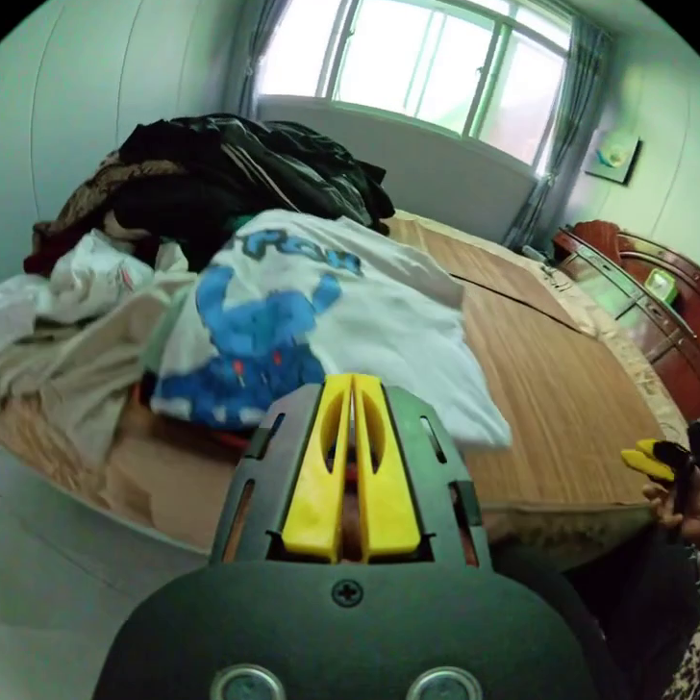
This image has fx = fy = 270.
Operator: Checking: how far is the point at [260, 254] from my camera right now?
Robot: 334 millimetres
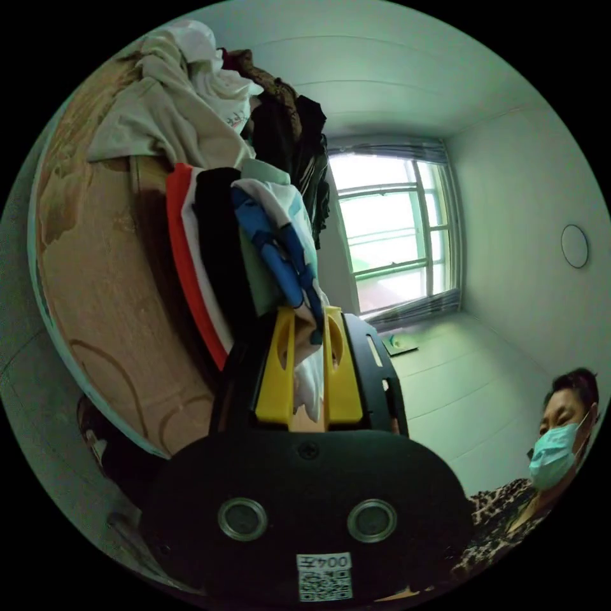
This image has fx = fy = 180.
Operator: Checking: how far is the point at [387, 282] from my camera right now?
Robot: 3070 millimetres
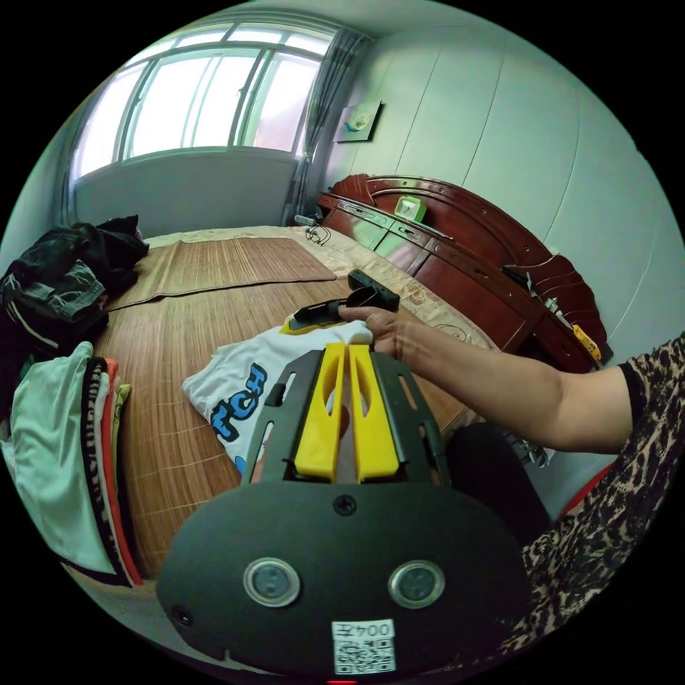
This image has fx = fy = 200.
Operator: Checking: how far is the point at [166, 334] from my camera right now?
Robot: 474 millimetres
